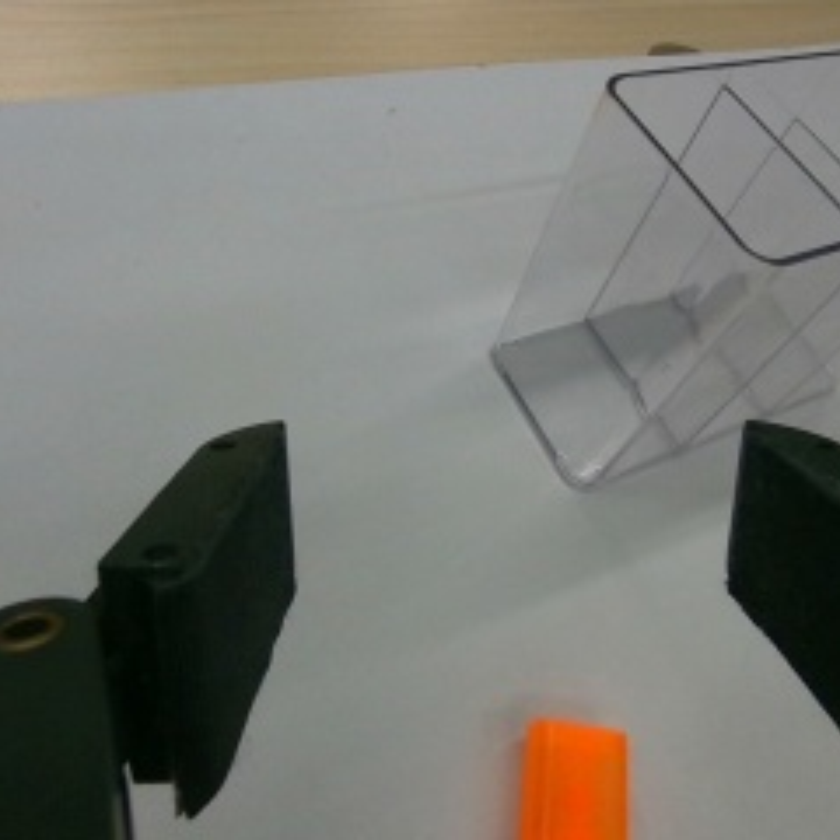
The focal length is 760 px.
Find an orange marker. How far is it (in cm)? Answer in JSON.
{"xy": [561, 796], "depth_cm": 17.2}
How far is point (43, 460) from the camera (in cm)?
20.3
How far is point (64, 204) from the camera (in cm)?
25.1
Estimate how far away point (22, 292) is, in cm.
23.0
